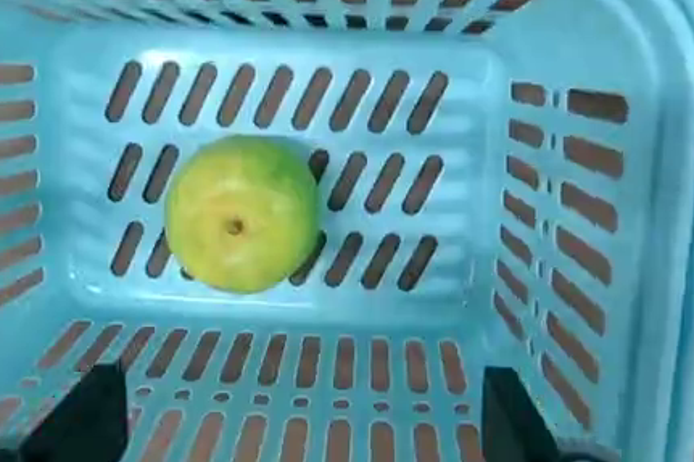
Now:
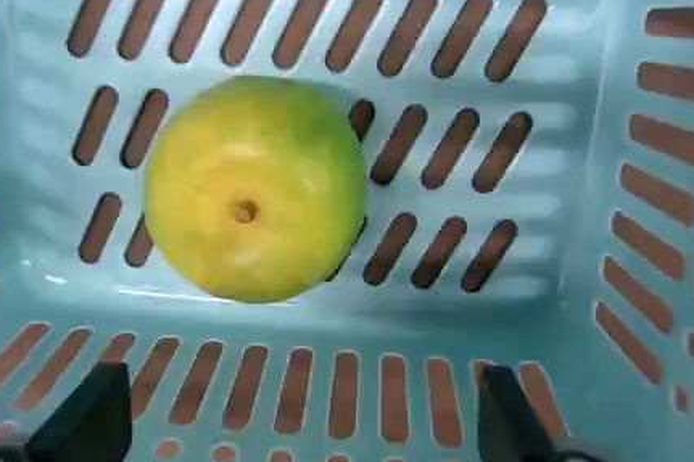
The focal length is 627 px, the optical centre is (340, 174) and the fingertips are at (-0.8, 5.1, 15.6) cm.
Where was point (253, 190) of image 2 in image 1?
[240, 212]
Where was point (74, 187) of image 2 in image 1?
[108, 218]
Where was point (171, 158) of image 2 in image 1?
[182, 193]
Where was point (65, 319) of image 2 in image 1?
[101, 317]
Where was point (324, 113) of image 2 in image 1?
[288, 159]
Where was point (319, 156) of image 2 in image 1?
[284, 187]
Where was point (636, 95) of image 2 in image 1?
[508, 142]
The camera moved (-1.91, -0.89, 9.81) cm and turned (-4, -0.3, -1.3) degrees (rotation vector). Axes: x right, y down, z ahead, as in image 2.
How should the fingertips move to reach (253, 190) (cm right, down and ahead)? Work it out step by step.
In image 1: (240, 212)
Lens distortion: small
Without the rotation = (240, 212) rotated by (4, 0.3, 1.3) degrees = (243, 166)
Disparity in y = 166 - 190 = -24 px
Pixels from centre = 166 - 174 = -8 px
Depth = (focal length * move down - pixels from centre * move ahead) / disparity = (627 * (-0.89) - (-8) * 9.81) / (-24) = (-558.03 - (-78.48)) / (-24) = -479.55 / (-24) = 20.0 cm
Right of the camera = (x - centre x) * depth / focal length = (253 - 340) * 20.0 / 627 = -2.8 cm
Down from the camera = (y - centre y) * depth / focal length = (190 - 174) * 20.0 / 627 = 0.5 cm
From the fingertips = (right, down, depth) - fingertips = (-2.8, 0.5, 20.0) - (-0.8, 5.1, 15.6) = (-2.0, -4.6, 4.4) cm
Would the fingertips close on that exact spot? no
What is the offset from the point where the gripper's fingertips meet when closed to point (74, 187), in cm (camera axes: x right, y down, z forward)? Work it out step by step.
In image 1: (108, 218)
Lens distortion: small
Without the rotation = (108, 218) rotated by (4, 0.3, 1.3) degrees = (112, 169)
Disparity in x = 112 - 74 = 38 px
Pixels from centre = 112 - 340 = -228 px
Depth = (focal length * move right - pixels from centre * move ahead) / disparity = (627 * (-1.91) - (-228) * 9.81) / 38 = (-1197.57 - (-2236.68)) / 38 = 1039.11 / 38 = 27.3 cm
Right of the camera = (x - centre x) * depth / focal length = (74 - 340) * 27.3 / 627 = -11.6 cm
Down from the camera = (y - centre y) * depth / focal length = (187 - 174) * 27.3 / 627 = 0.6 cm
From the fingertips = (right, down, depth) - fingertips = (-11.6, 0.6, 27.3) - (-0.8, 5.1, 15.6) = (-10.8, -4.5, 11.7) cm
Would the fingertips close on that exact spot? no
